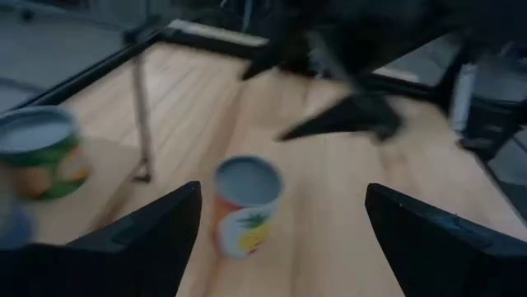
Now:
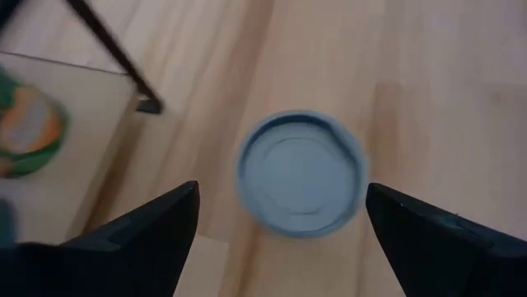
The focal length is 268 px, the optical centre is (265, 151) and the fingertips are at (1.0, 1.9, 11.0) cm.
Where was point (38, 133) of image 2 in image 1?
[77, 171]
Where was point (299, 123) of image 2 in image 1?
[249, 164]
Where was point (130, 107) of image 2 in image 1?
[132, 173]
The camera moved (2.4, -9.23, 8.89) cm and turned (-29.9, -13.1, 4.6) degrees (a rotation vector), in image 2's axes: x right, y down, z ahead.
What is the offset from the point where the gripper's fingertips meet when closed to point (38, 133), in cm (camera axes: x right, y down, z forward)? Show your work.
In image 1: (77, 171)
Lens distortion: small
With the camera's turn undone = (77, 171) rotated by (29.9, 13.1, -4.6) degrees = (143, 42)
Parallax in x = 143 − 38 = 105 px
Pixels from centre = 143 − 265 = -122 px
Depth = (focal length × move right − pixels from centre × move ahead) ÷ parallax = (268 × 2.4 − (-122) × 8.89) ÷ 105 = (643.2 − (-1084.58)) ÷ 105 = 1727.78 ÷ 105 = 16.5 cm
Right of the camera ≈ -14.2 cm
Down from the camera ≈ -1.1 cm
Offset = (right, down, depth) − fingertips = (-14.2, -1.1, 16.5) − (1.0, 1.9, 11.0) = (-15.2, -3.0, 5.5) cm
Between the fingers? no
